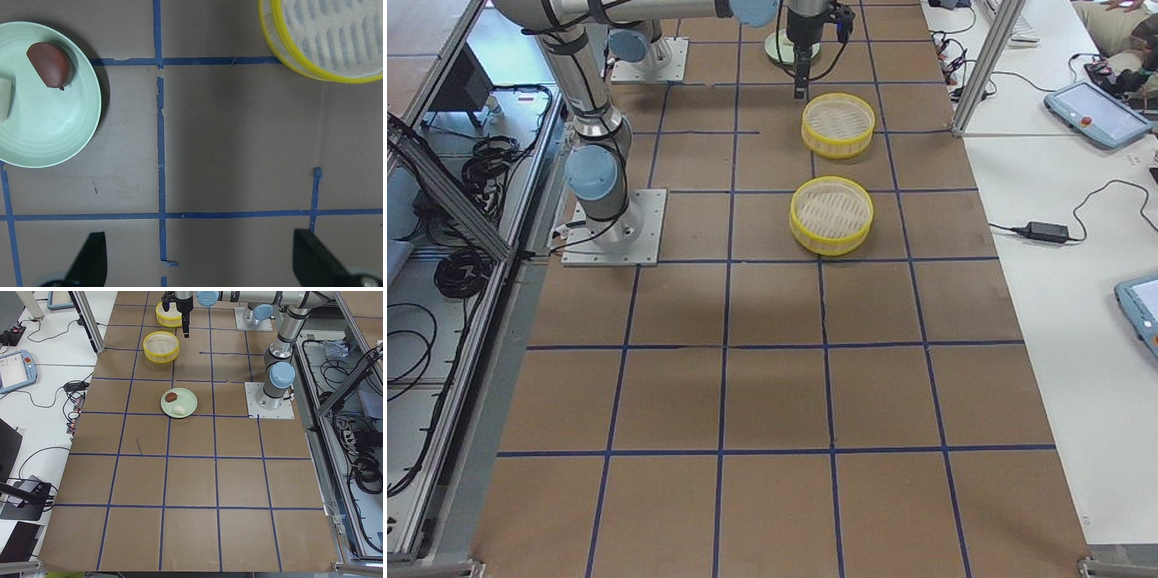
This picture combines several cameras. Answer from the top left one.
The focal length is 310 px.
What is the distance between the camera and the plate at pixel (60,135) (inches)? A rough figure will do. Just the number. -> 18
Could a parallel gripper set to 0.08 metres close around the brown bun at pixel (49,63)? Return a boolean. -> True
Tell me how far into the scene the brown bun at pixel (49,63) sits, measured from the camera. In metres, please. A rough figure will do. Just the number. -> 0.39
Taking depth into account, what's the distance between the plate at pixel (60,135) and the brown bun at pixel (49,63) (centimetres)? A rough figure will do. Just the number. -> 11
